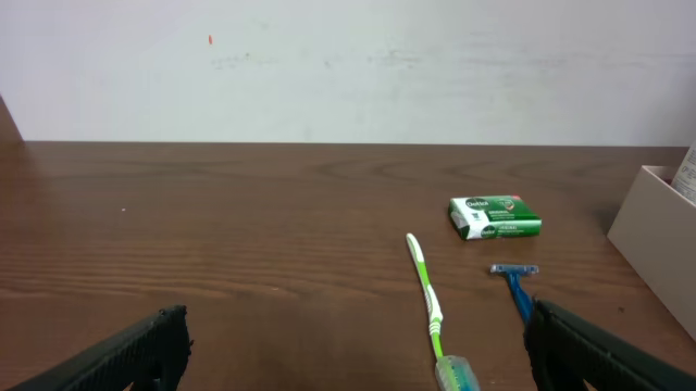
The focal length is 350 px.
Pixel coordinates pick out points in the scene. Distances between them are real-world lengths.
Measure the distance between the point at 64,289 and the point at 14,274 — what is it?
6.3 cm

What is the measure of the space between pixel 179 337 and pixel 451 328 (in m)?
0.247

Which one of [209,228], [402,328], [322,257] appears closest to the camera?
[402,328]

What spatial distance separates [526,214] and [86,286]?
0.451 meters

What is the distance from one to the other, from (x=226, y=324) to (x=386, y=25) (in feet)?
1.471

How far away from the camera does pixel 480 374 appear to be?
258 millimetres

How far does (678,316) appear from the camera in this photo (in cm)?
30.0

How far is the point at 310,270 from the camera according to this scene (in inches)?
13.66

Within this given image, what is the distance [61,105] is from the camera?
57.2cm

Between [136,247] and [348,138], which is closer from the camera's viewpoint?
[136,247]

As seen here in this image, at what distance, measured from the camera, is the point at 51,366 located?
0.840ft

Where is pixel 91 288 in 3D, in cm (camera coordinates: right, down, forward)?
(-23.9, 8.5, 32.2)

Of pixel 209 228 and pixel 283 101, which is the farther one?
pixel 283 101

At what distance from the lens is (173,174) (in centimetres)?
51.3

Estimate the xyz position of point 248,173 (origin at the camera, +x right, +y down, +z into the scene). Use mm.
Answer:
(-151, -34, 520)

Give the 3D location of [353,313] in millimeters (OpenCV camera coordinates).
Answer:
(3, 101, 303)

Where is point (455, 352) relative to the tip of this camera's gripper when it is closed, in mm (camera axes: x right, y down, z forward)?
(82, 88, 178)

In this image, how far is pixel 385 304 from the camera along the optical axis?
312 millimetres

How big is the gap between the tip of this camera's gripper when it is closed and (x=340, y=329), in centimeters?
20.8

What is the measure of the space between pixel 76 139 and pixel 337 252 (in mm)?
540

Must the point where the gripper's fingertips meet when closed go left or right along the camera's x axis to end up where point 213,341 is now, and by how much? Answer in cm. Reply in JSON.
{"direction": "left", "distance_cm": 10.7}

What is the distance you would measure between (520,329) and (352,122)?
0.410m

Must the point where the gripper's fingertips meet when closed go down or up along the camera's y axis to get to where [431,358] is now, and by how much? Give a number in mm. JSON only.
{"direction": "down", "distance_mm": 90}

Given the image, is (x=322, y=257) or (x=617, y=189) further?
(x=617, y=189)

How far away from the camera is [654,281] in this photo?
0.328 metres

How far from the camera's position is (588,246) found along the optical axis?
0.389 meters

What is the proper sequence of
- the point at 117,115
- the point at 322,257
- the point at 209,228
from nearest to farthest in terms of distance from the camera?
1. the point at 322,257
2. the point at 209,228
3. the point at 117,115
